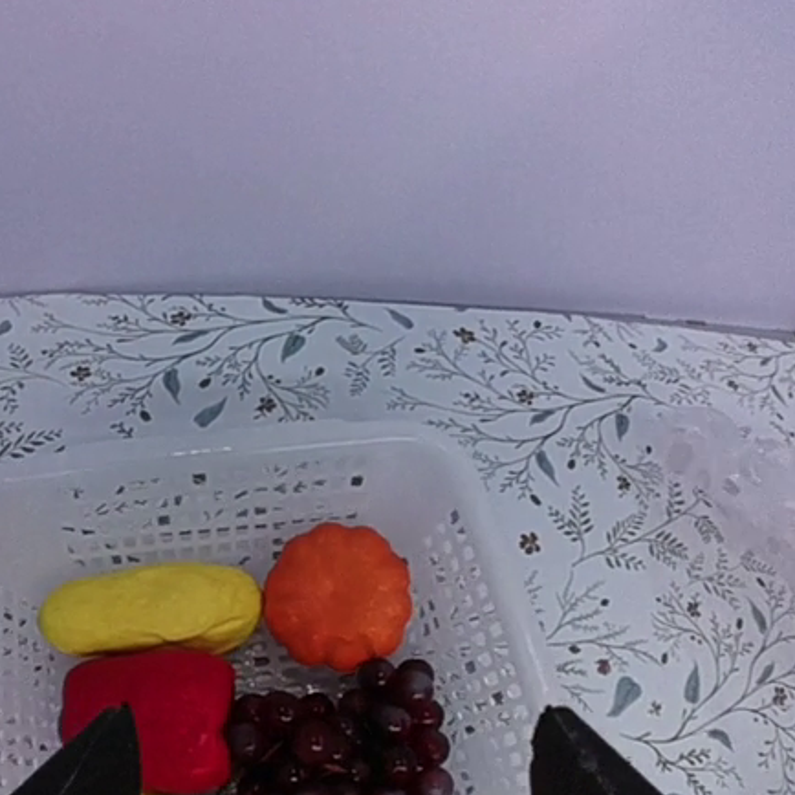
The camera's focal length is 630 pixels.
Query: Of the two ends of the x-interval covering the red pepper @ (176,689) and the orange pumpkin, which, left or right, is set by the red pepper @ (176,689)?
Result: left
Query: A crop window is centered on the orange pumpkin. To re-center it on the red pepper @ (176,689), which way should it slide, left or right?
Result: left
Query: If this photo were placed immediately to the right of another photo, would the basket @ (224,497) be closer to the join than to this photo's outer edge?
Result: yes
